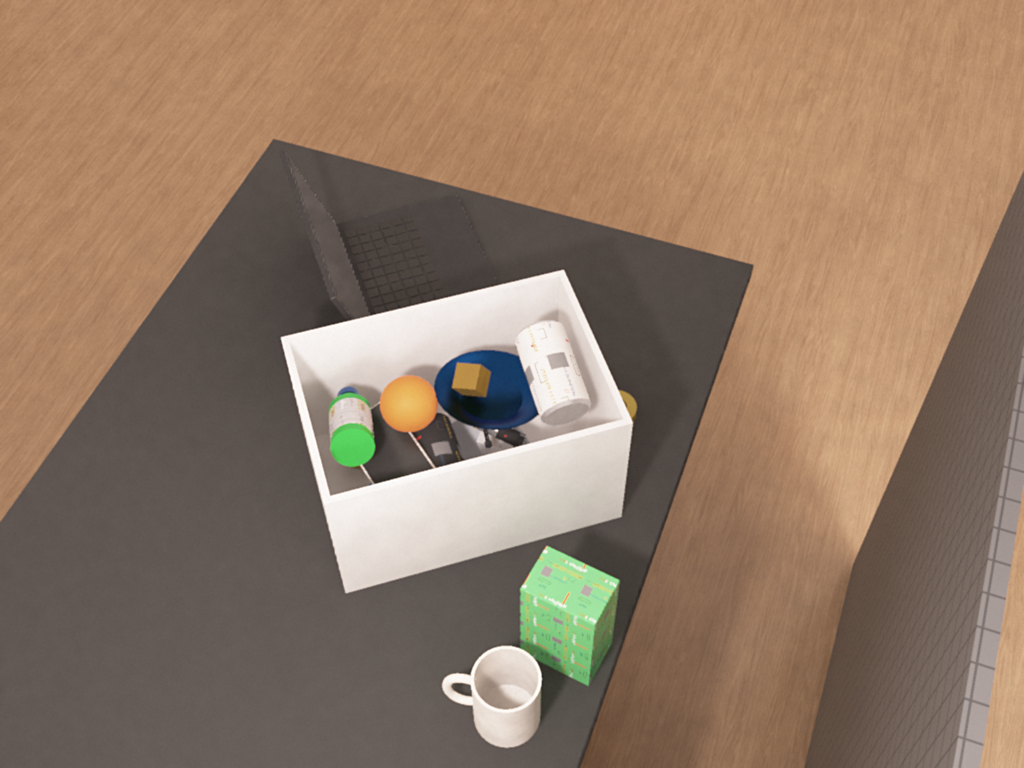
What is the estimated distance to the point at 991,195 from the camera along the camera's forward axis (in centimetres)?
315.6

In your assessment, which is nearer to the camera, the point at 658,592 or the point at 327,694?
the point at 327,694

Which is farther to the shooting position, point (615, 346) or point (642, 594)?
point (642, 594)

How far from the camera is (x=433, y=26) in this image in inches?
140.80

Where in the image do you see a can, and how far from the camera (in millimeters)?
(552, 372), 1567 millimeters

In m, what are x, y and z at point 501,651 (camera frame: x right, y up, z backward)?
(-0.012, -0.313, -1.470)

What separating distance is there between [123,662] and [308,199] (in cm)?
70.6

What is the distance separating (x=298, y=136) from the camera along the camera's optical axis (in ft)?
10.841

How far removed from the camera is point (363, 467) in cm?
162.8

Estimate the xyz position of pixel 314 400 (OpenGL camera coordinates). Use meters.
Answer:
(-0.269, -0.022, -1.709)

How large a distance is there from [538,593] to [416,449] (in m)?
0.284

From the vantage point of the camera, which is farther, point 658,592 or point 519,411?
point 658,592

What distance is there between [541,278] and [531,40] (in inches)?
80.75

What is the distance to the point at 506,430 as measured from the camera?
1.680 meters

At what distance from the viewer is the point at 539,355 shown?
1.580 metres

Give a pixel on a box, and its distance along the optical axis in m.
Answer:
(567, 614), 1.430 m

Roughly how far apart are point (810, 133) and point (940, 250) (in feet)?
1.608

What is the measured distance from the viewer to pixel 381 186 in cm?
207.6

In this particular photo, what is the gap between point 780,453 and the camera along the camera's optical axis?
2.695 m
